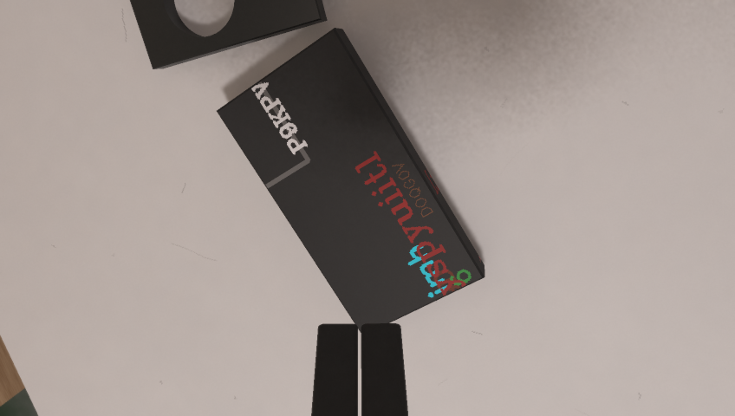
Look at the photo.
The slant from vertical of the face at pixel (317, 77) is 90 degrees.
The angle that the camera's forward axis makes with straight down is 20 degrees.
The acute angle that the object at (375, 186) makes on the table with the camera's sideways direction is 58 degrees.
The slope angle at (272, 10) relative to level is 0 degrees.
